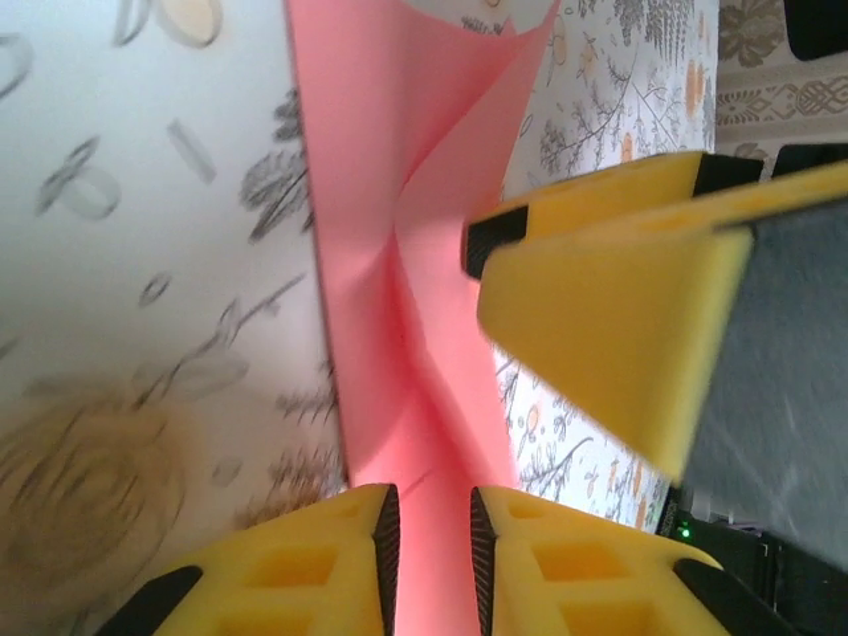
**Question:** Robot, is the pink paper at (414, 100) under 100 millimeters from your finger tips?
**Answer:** yes

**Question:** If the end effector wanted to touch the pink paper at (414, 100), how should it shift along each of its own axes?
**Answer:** left by 5 millimeters, up by 66 millimeters, forward by 47 millimeters

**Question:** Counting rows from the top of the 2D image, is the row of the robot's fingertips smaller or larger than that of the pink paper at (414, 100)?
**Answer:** larger

